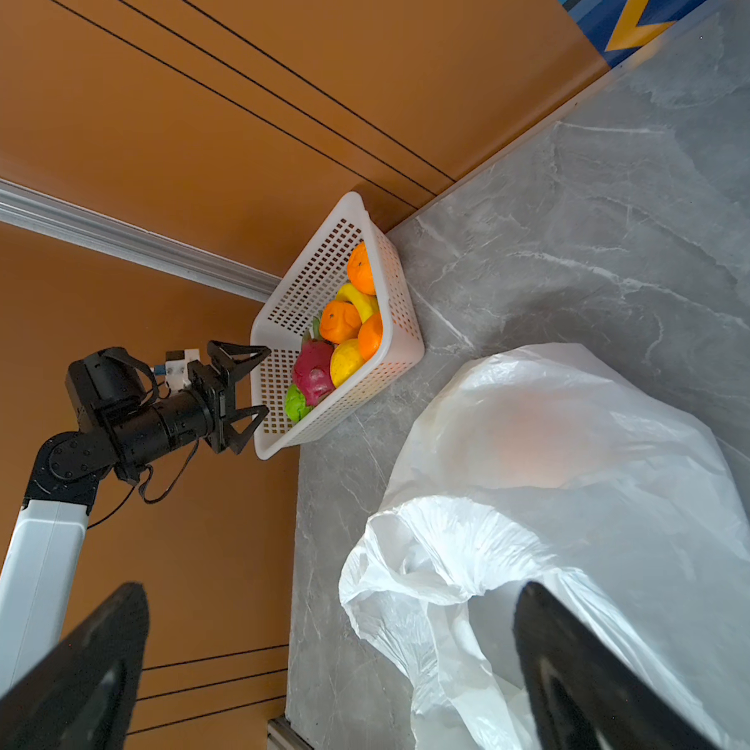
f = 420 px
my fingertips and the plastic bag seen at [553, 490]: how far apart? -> 8.5 in.
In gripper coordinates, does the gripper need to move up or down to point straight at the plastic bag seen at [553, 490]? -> Down.
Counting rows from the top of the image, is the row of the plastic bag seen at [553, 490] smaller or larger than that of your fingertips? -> Smaller.
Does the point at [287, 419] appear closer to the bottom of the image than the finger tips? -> No.
